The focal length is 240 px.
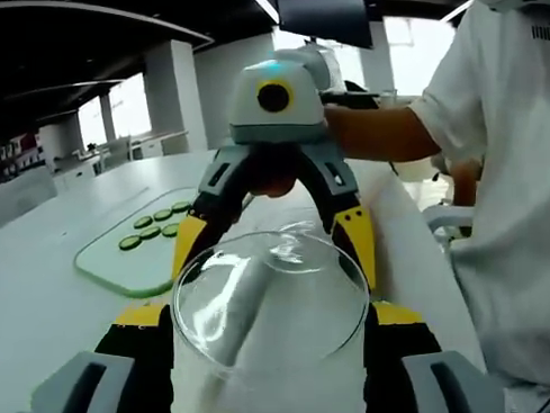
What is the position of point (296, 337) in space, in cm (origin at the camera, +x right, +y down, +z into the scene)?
(1.2, 7.0, 11.3)

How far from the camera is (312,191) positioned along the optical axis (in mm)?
195

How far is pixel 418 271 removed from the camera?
17.6 cm

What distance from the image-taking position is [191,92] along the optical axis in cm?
404.7

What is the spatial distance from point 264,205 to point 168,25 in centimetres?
392.6

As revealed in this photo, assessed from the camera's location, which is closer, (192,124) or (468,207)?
(468,207)

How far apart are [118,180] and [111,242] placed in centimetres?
55.4

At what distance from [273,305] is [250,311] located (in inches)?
0.58

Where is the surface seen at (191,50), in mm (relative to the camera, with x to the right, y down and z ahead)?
(-1706, -3194, 3900)

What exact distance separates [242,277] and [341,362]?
8.5cm

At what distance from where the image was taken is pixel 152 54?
136.65 inches

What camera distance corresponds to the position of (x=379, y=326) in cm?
8.0

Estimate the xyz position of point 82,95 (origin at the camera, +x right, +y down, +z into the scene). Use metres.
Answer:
(-4.995, -2.788, 4.129)

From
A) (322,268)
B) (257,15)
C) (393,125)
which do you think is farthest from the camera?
(257,15)

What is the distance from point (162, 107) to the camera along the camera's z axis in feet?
12.81

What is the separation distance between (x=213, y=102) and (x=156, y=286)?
17.643 feet

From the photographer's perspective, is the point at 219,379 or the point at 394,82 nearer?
the point at 219,379

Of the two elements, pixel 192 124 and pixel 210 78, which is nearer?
pixel 192 124

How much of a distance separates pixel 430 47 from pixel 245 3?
361.7cm

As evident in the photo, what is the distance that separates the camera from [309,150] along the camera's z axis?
0.617 feet

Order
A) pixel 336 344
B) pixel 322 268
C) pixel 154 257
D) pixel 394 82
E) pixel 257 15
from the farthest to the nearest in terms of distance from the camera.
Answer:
pixel 394 82 → pixel 257 15 → pixel 154 257 → pixel 322 268 → pixel 336 344

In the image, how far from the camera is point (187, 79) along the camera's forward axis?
12.736 feet

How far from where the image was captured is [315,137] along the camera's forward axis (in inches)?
7.42
